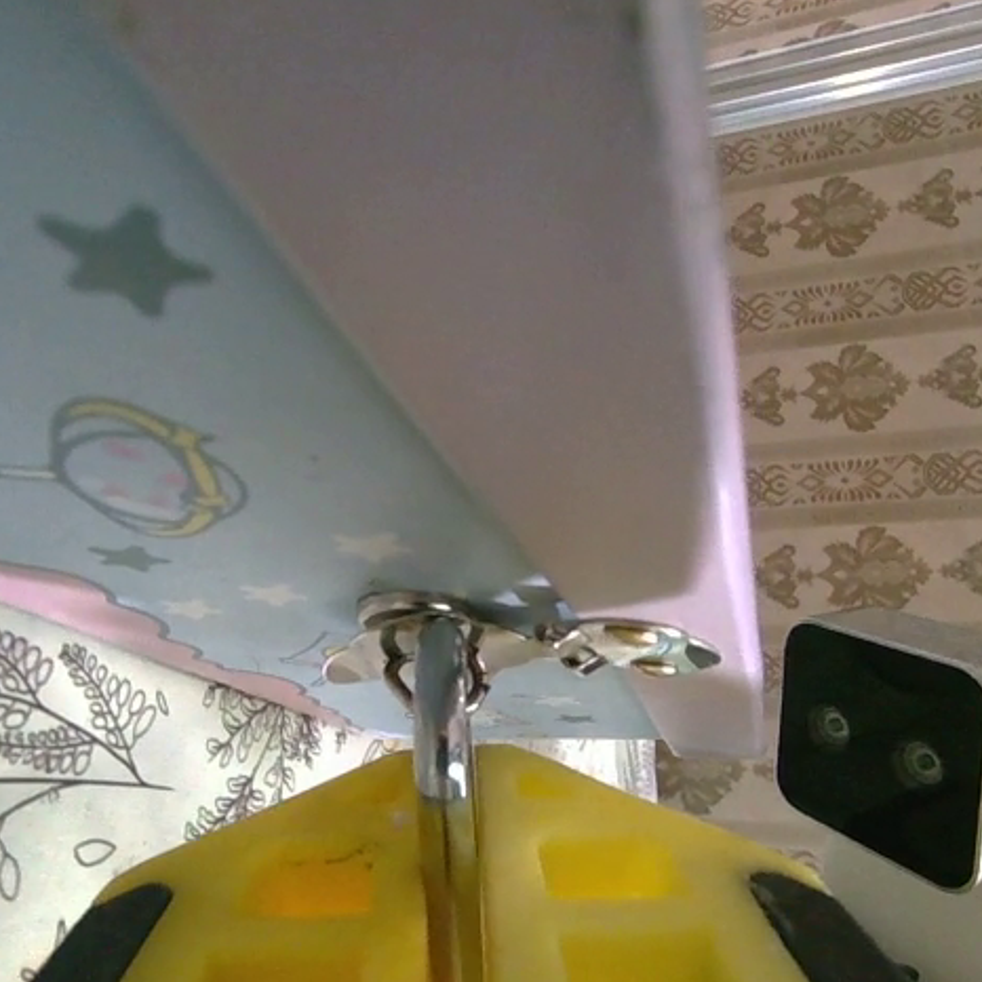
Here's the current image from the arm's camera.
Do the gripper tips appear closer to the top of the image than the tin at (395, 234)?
No.
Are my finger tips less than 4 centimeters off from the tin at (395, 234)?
No
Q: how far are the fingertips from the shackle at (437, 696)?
Distance is 19 millimeters.
